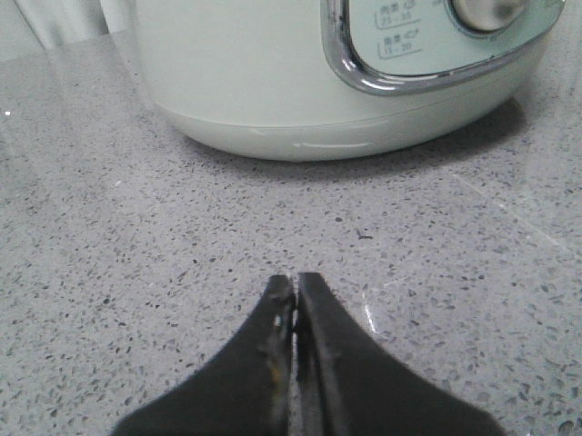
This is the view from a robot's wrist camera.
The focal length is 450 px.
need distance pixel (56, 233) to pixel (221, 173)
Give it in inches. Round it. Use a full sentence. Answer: As the crow flies, pixel (56, 233) to pixel (221, 173) is 4 in.
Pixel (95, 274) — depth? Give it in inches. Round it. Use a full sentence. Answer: Pixel (95, 274) has a depth from the camera of 8 in.
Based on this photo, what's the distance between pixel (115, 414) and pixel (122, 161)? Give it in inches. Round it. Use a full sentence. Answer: The 3D distance between pixel (115, 414) and pixel (122, 161) comes to 7 in.
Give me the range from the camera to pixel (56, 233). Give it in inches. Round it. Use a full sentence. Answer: The distance between the lens and pixel (56, 233) is 9 in.
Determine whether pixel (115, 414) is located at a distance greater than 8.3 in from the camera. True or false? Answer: False.
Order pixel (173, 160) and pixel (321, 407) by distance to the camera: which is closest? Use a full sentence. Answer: Checking pixel (173, 160) against pixel (321, 407), the one with less depth is pixel (321, 407).
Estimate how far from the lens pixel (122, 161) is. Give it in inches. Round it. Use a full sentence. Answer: The depth of pixel (122, 161) is 12 in.
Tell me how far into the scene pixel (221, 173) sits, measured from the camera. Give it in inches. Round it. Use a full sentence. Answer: In camera coordinates, pixel (221, 173) has a depth of 10 in.
